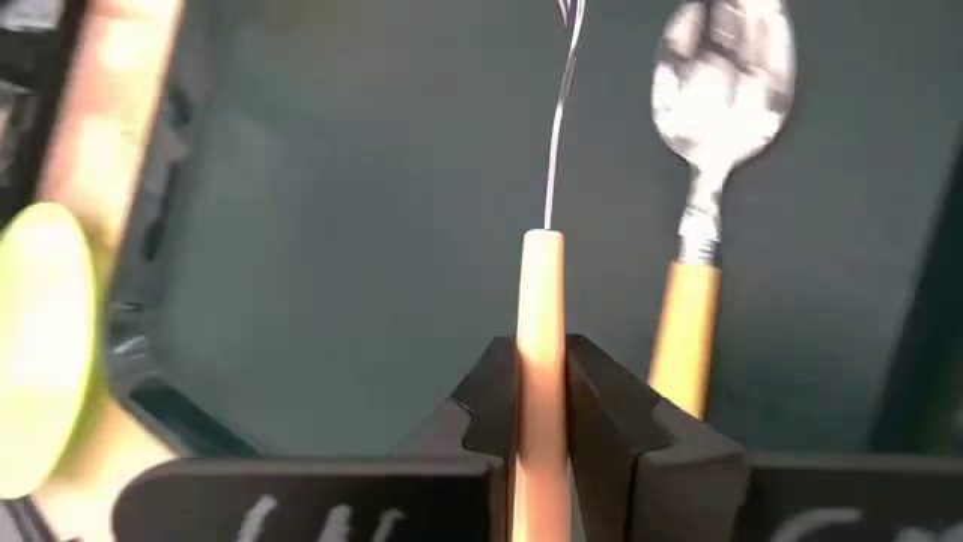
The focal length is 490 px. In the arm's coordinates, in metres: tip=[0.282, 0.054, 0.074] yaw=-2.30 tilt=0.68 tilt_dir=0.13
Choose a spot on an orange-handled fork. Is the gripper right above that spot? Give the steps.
Orange-handled fork: pixel (545, 301)
Where the gripper would land: (618, 336)
Offset right in the image ≈ 0.009 m, ignoring height (the point only appears left of the landing spot because of the viewpoint)
Offset up in the image ≈ 0.012 m
Image right, in the arm's axes = (cos(yaw), sin(yaw)) = (cos(-2.30), sin(-2.30)) = (-0.666, -0.746)
Image up, in the arm's axes = (-sin(yaw), cos(yaw)) = (0.746, -0.666)
Move = offset right × image right + offset up × image up = 0.009 × (-0.666, -0.746) + 0.012 × (0.746, -0.666) = (0.003, -0.015) m
Target = tip + move = (0.282, 0.054) + (0.003, -0.015) = (0.285, 0.039) m
Distance to move = √(0.003² + (-0.015)²) = 0.015 m
Lined up (within 0.02 m)? 0.015 < 0.02, so yes
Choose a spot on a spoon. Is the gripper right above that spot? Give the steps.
Spoon: pixel (716, 91)
Where the gripper would land: (618, 336)
Offset right in the image ≈ 0.034 m
Offset up in the image ≈ 0.081 m
Image right, in the arm's axes = (cos(yaw), sin(yaw)) = (cos(-2.30), sin(-2.30)) = (-0.666, -0.746)
Image up, in the arm's axes = (-sin(yaw), cos(yaw)) = (0.746, -0.666)
Move = offset right × image right + offset up × image up = 0.034 × (-0.666, -0.746) + 0.081 × (0.746, -0.666) = (0.038, -0.079) m
Target = tip + move = (0.282, 0.054) + (0.038, -0.079) = (0.320, -0.025) m
Distance to move = √(0.038² + (-0.079)²) = 0.088 m
Lined up (within 0.02 m)? 0.088 ≥ 0.02, so no
